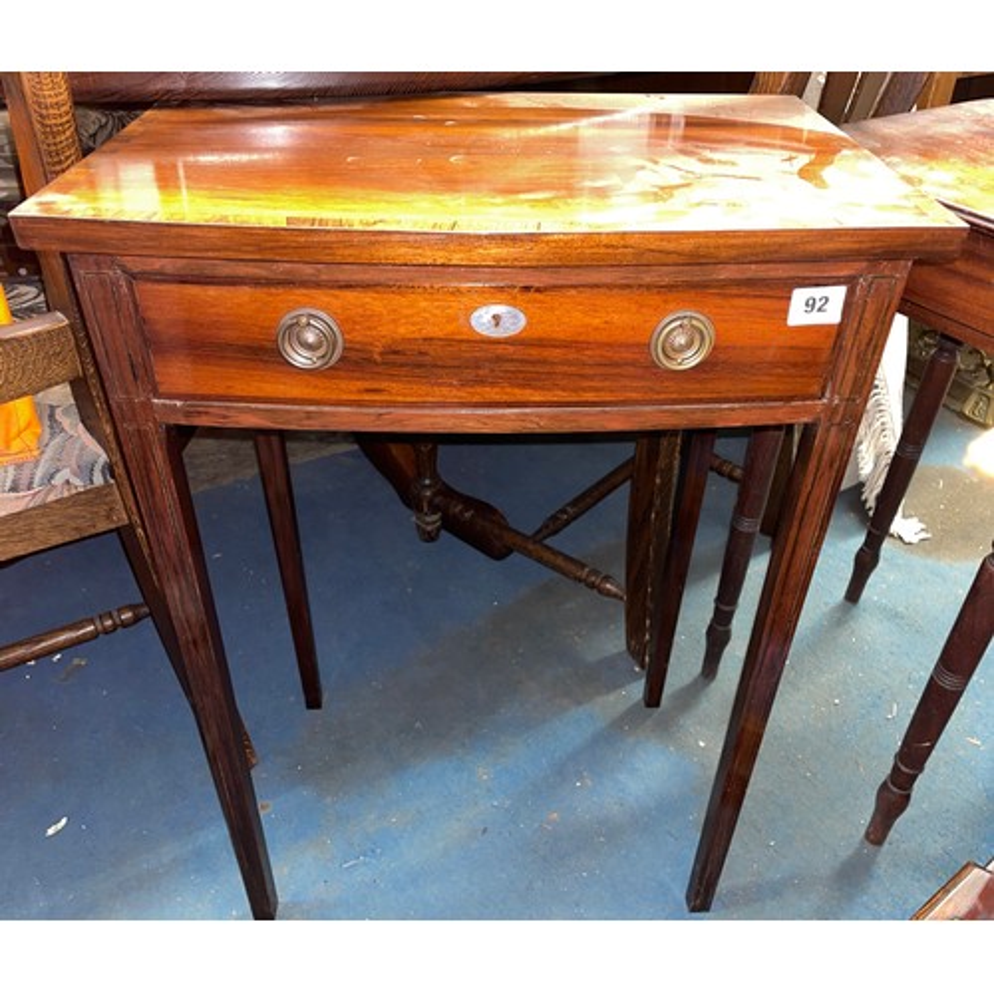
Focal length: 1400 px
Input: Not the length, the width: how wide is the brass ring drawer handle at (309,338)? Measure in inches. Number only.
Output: 1.7
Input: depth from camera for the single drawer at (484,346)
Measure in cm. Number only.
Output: 87.4
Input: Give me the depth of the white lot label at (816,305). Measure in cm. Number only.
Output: 87.3
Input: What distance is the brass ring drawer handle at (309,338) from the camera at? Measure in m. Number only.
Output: 0.868
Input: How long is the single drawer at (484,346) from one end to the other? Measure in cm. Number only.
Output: 42.7
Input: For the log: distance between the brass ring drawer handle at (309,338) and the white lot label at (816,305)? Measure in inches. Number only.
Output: 12.5
